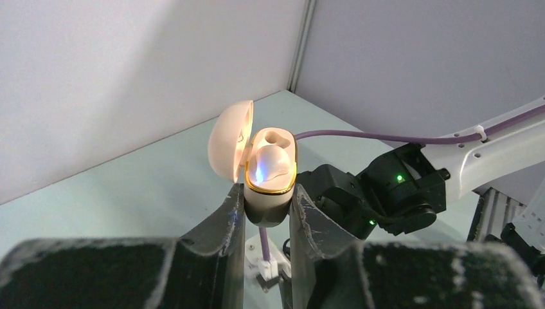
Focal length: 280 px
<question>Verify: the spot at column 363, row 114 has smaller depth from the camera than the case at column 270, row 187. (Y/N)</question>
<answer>N.</answer>
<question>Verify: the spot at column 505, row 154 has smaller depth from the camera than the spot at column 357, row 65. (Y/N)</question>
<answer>Y.</answer>
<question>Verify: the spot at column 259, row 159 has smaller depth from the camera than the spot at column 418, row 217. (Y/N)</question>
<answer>Y.</answer>
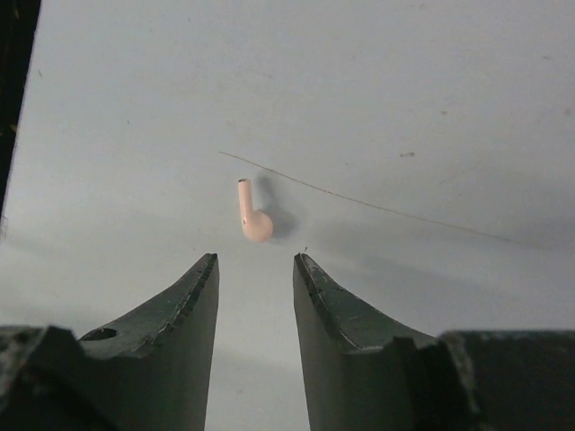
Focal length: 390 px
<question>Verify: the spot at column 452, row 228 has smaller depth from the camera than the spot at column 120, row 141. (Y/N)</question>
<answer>N.</answer>
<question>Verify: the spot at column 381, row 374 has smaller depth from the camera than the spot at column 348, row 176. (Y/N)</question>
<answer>Y.</answer>
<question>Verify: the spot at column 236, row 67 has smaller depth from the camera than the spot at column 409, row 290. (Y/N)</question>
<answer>Y.</answer>
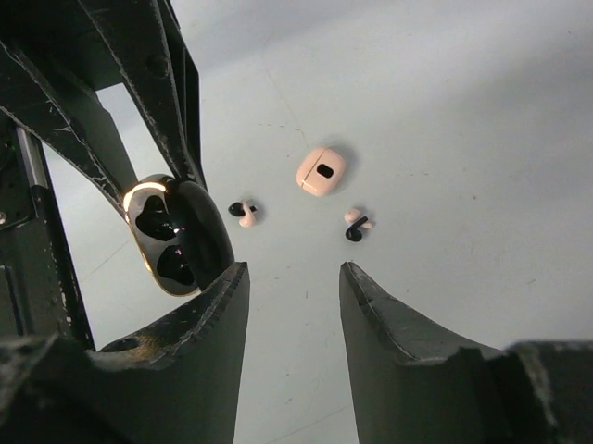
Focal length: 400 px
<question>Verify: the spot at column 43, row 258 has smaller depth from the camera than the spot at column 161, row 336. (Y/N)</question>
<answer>N.</answer>
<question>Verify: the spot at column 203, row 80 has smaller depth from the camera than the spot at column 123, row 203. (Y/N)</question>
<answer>N.</answer>
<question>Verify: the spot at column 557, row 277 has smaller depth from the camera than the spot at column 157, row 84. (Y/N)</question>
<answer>N.</answer>
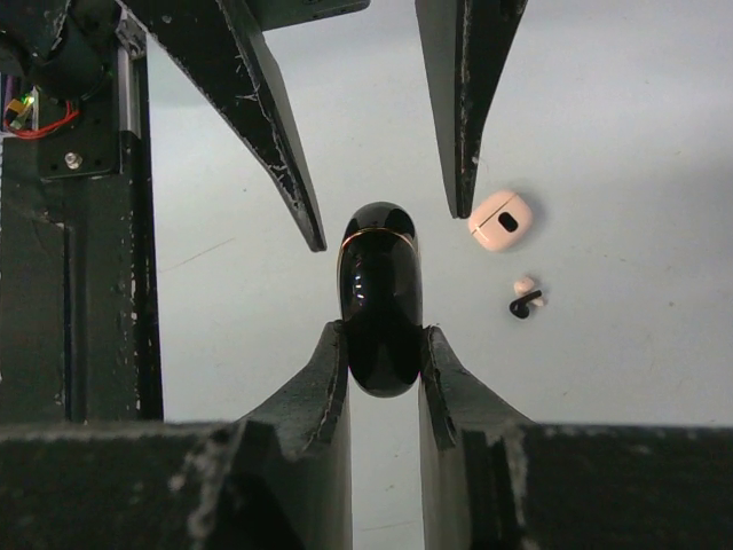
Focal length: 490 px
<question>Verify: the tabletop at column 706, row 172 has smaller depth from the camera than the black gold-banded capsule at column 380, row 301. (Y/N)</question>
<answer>N.</answer>
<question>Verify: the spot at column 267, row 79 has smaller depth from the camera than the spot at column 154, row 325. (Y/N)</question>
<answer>Y.</answer>
